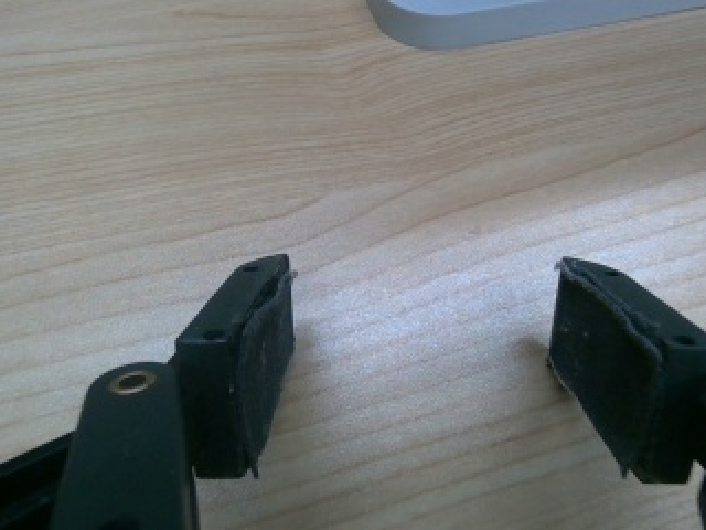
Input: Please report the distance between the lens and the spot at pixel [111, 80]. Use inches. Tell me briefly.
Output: Its depth is about 6.2 inches.
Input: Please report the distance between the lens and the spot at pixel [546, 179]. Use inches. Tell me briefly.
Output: Roughly 5.2 inches from the viewpoint.
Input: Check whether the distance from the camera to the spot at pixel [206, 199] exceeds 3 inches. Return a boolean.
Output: true
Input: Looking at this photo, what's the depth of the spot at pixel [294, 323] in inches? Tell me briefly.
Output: Looks like 4.4 inches.
